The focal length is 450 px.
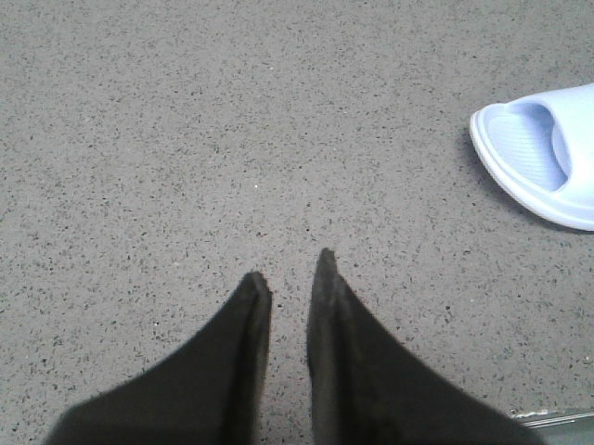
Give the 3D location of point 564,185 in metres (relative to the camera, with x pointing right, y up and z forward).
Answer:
(0.165, 0.010, 0.285)

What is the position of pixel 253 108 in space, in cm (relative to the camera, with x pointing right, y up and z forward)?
(-3.6, 7.6, 36.8)

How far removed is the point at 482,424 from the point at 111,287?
272 mm

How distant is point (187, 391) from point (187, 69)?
0.366 m

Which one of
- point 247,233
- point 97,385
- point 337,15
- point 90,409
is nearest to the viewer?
point 90,409

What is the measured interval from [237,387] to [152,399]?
0.014 m

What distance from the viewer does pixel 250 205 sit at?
32.0 cm

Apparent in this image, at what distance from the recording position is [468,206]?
1.035ft

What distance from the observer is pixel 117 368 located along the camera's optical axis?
0.265 metres

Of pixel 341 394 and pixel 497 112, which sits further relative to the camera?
pixel 497 112

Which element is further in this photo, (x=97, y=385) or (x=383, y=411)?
(x=97, y=385)

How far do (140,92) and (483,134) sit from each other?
26.9cm

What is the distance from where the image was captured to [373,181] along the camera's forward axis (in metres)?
0.328

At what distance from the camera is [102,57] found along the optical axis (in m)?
0.404

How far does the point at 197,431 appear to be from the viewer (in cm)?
5.4

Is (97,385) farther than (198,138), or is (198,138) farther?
(198,138)

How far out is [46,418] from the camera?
0.252 meters

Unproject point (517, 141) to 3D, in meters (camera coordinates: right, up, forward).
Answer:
(0.151, 0.042, 0.315)

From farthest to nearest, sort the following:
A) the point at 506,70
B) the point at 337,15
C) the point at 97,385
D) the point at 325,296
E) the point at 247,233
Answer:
the point at 337,15, the point at 506,70, the point at 247,233, the point at 97,385, the point at 325,296

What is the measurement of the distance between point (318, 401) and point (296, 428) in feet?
0.553

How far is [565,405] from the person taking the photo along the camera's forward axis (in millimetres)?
249

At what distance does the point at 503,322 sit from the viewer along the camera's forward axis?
27.3 centimetres

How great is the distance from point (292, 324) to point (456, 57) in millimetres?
269
